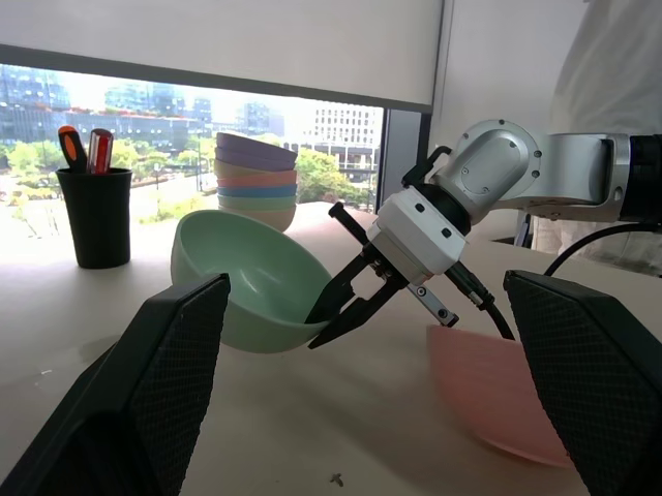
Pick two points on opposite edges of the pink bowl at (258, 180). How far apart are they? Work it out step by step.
Actual span: about 12.1 cm
Opposite edges: (219, 185), (296, 177)
Apparent span = sqrt((296 - 219)^2 + (185 - 177)^2) = 77 px
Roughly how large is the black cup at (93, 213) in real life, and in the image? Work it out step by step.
Actual span: about 11.8 cm
Opposite edges: (93, 174), (95, 268)
Apparent span = sqrt((95 - 93)^2 + (268 - 174)^2) = 94 px
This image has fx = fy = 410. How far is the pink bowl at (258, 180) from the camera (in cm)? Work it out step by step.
Distance = focal length * actual span / apparent span = 410 * 12.1 / 77 = 64.4 cm
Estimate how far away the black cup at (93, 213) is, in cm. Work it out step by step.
Distance = focal length * actual span / apparent span = 410 * 11.8 / 94 = 51.5 cm
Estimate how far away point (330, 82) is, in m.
0.972
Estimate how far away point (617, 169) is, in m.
0.262
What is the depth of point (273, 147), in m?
0.628
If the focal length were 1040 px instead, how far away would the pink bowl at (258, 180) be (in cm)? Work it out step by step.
Distance = focal length * actual span / apparent span = 1040 * 12.1 / 77 = 163.4 cm
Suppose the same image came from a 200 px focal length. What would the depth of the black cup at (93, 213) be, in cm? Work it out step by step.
Distance = focal length * actual span / apparent span = 200 * 11.8 / 94 = 25.1 cm
